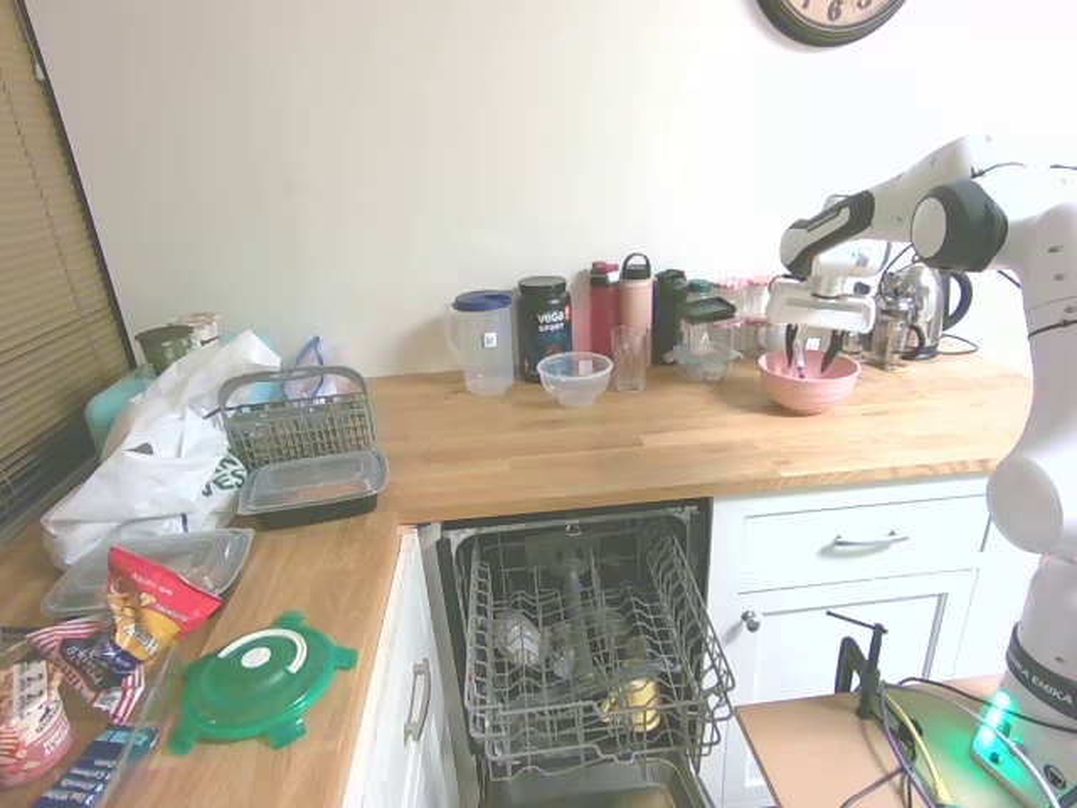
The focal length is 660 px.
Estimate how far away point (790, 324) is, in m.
1.316
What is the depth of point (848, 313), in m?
1.276
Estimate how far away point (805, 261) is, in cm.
111.3
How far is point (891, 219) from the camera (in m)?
0.937
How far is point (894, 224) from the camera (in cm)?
93.8
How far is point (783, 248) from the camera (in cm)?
115.5
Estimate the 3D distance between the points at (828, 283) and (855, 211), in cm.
27.7
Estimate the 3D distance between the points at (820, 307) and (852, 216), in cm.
32.6
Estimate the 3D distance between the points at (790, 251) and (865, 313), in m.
0.251
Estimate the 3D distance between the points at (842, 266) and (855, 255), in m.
0.027
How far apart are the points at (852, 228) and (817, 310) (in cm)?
32.3
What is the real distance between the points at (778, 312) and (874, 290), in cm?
17.2
